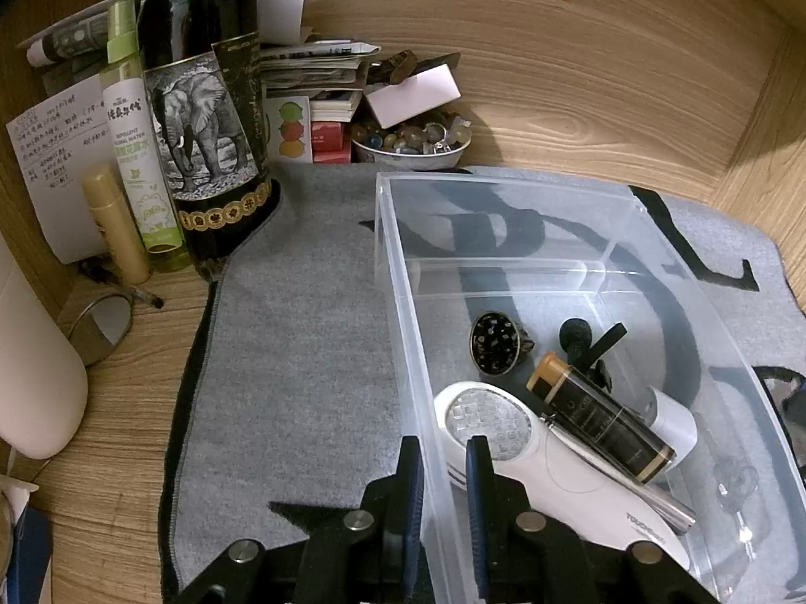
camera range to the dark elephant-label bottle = 0.134 metres
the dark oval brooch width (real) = 0.031 metres
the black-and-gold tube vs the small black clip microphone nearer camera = the black-and-gold tube
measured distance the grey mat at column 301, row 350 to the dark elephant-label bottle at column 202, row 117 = 0.142 metres
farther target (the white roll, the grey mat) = the grey mat
